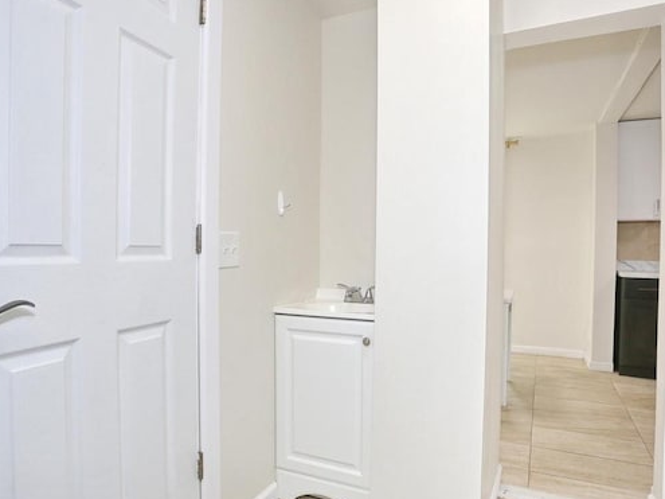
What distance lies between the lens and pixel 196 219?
157 centimetres

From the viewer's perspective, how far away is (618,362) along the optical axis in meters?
4.00

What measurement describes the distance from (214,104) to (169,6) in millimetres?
329

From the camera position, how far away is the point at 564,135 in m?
4.65

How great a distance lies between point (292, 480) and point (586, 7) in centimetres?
255

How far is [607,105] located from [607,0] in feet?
7.29

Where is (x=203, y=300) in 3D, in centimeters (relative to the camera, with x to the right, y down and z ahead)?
(-47, 19, 159)

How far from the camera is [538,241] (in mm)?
4763

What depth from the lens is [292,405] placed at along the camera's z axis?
2.00 m

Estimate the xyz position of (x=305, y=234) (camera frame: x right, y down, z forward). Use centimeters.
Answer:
(-14, -8, 232)

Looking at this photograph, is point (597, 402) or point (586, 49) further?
point (597, 402)

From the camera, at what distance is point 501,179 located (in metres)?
2.01

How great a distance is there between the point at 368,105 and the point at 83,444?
6.47 ft

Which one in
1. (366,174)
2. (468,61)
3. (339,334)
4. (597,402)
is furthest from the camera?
(597,402)

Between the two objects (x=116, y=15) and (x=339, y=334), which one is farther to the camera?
(x=339, y=334)

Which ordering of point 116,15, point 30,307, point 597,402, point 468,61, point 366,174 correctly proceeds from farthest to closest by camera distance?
point 597,402, point 366,174, point 468,61, point 116,15, point 30,307

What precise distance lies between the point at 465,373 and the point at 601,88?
2982 mm

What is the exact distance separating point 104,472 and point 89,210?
2.43 ft

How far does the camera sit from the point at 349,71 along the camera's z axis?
2.40 meters

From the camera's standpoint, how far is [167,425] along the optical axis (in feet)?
4.74

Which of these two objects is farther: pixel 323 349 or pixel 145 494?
pixel 323 349

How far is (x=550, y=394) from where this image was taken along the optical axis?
347cm

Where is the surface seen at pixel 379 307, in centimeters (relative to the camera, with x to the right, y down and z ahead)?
(20, 24, 173)
